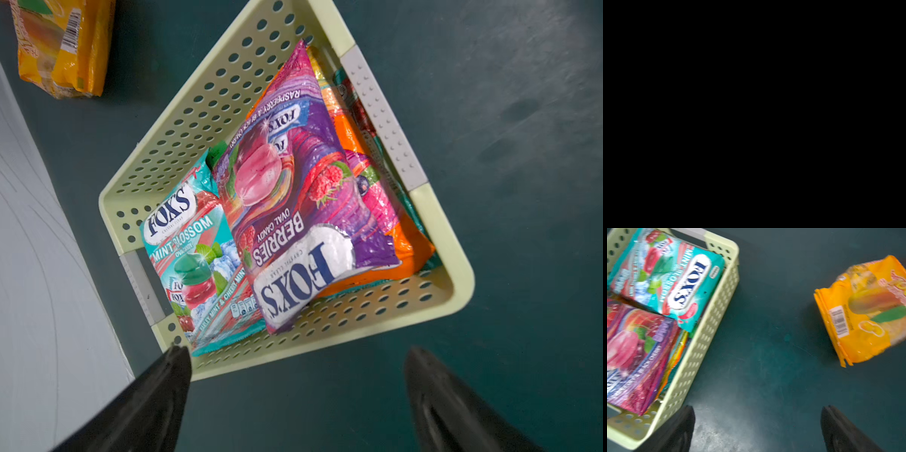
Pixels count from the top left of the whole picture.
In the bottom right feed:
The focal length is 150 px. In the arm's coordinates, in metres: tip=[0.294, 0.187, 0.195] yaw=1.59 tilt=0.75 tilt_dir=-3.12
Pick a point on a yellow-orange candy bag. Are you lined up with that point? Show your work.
Yellow-orange candy bag: at (870, 310)
Going straight down, the gripper lands at: (755, 390)
Offset right in the image ≈ 0.199 m
Offset up in the image ≈ 0.126 m
Image right, in the arm's axes = (cos(yaw), sin(yaw)) = (cos(1.59), sin(1.59)) = (-0.019, 1.000)
Image up, in the arm's axes = (-sin(yaw), cos(yaw)) = (-1.000, -0.019)
Move = offset right × image right + offset up × image up = 0.199 × (-0.019, 1.000) + 0.126 × (-1.000, -0.019) = (-0.130, 0.197) m
Target = tip + move = (0.294, 0.187) + (-0.130, 0.197) = (0.164, 0.384) m
Distance to move = √((-0.130)² + 0.197²) = 0.236 m
Lined up (within 0.02 m)? 0.236 ≥ 0.02, so no
